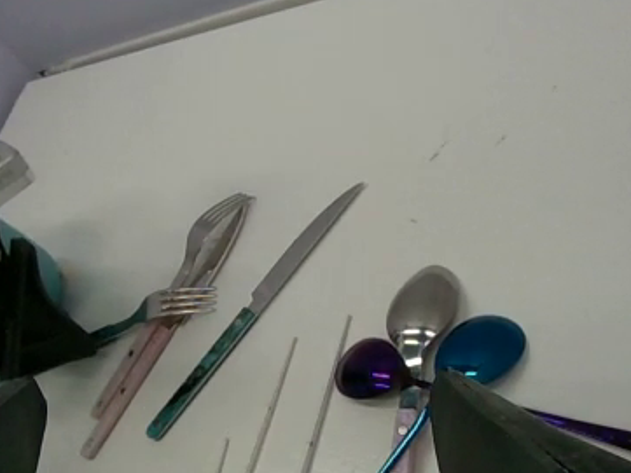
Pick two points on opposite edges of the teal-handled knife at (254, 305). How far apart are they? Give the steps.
True size ≈ 22.3 cm
Edges: (149, 437), (348, 189)
Size in pixels = sqrt((348 - 149)^2 + (437 - 189)^2) = 318 px
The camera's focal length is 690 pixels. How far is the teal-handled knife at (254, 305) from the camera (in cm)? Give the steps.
Depth = focal length * true size / size in pixels = 690 * 22.3 / 318 = 48.4 cm
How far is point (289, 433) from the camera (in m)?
0.422
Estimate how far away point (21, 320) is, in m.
0.471
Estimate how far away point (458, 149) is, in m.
0.452
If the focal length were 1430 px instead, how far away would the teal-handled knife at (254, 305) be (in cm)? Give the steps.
Depth = focal length * true size / size in pixels = 1430 * 22.3 / 318 = 100.3 cm
